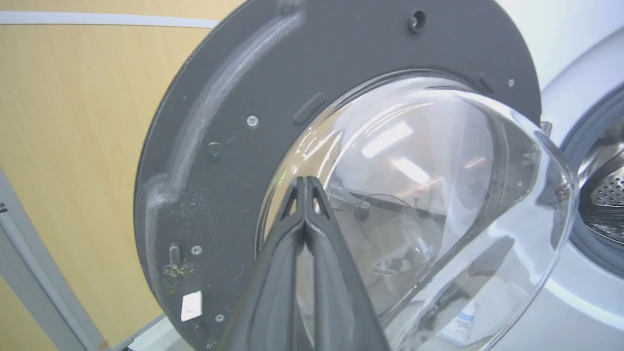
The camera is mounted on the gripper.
In this image, the depth of the point at (143, 314) is roughly 639 mm.
The depth at the point at (561, 26) is 268 mm.
The distance from the camera to the point at (48, 242) comes out to 462 mm.
The point at (48, 152) lies at roughly 443 mm from the camera.
From the viewpoint of this photo, the point at (554, 293) is 371 mm away.
The point at (85, 59) sits 458 mm from the camera.
distance from the point at (45, 218) to the point at (561, 26) is roughly 911 mm
